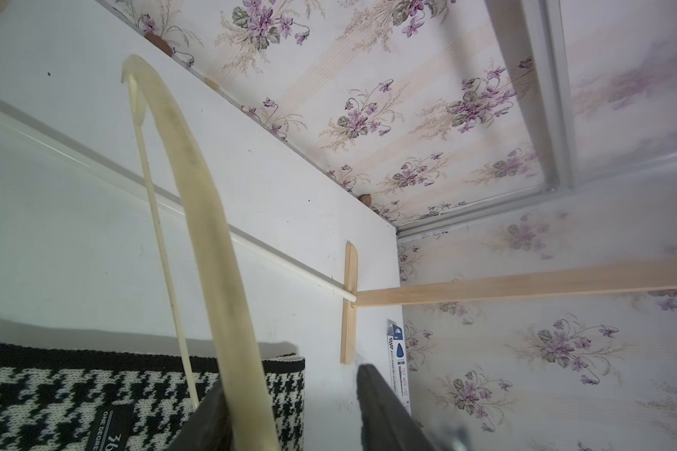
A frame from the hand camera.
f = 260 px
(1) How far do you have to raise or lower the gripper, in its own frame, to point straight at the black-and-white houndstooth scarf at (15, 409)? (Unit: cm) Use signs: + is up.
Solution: -10.7
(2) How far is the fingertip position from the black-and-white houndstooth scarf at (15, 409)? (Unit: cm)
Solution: 24.0
